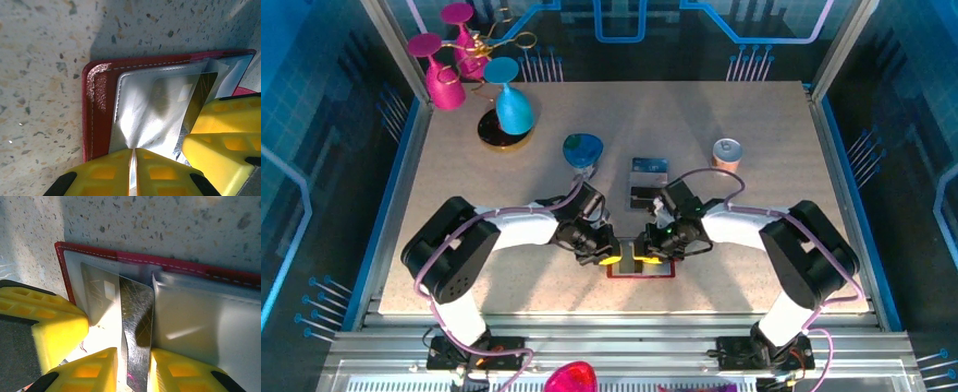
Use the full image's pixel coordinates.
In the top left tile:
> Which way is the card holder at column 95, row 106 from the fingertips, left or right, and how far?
Left: 0.6 in
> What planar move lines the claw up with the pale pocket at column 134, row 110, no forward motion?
Right: 0.0 in; up: 1.2 in
